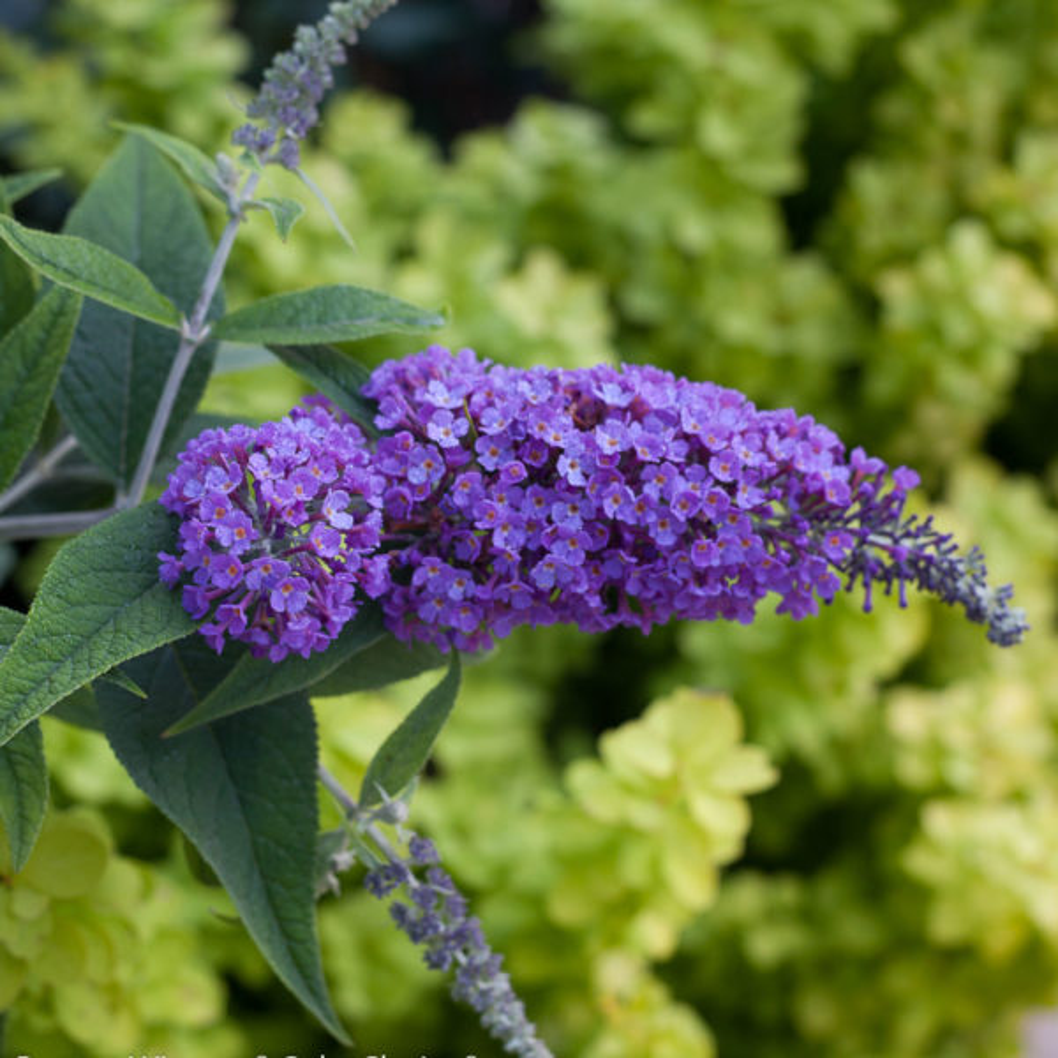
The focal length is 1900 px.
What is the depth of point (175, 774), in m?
0.314
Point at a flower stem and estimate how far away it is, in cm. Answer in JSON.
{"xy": [189, 344], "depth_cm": 34.0}
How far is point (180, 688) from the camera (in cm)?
32.3
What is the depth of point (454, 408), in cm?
32.1
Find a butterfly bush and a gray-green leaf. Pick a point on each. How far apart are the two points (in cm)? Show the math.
Butterfly bush: pixel (543, 508), depth ≈ 31.2 cm
Gray-green leaf: pixel (237, 803), depth ≈ 31.9 cm
Offset in the image plane ≈ 7.1 cm
Depth offset = 31.9 - 31.2 = 0.7 cm
Distance = √(offset in the image plane² + depth offset²) = √(7.1² + 0.7²) = 7.1 cm
